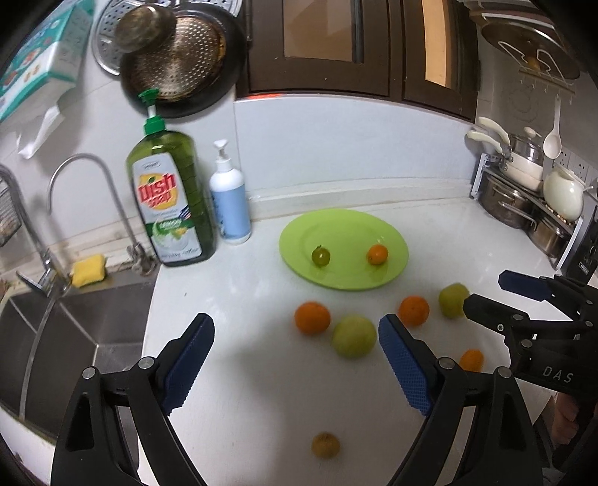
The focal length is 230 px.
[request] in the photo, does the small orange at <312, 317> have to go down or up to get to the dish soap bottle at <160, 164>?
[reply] up
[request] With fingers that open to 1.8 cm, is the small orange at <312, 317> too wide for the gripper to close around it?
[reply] yes
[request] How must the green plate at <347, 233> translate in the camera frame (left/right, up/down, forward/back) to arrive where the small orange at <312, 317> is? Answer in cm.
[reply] 7.9 left, 10.9 down, 17.4 back
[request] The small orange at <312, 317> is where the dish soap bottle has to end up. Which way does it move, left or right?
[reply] right
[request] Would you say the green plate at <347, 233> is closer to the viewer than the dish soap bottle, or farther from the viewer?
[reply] farther
